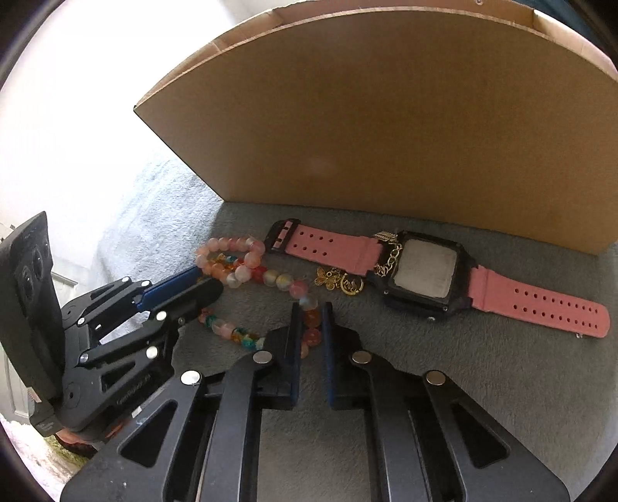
camera distance: the point at (153,273) less than the point at (506,240)? (yes/no) No
Could you tell me how far apart the point at (146,217) and the point at (432,207) really are? Round it. Don't use digits. Thirty-one centimetres
Find the pink watch and give the pixel. If something is missing from the image, reply "unknown". (425,270)
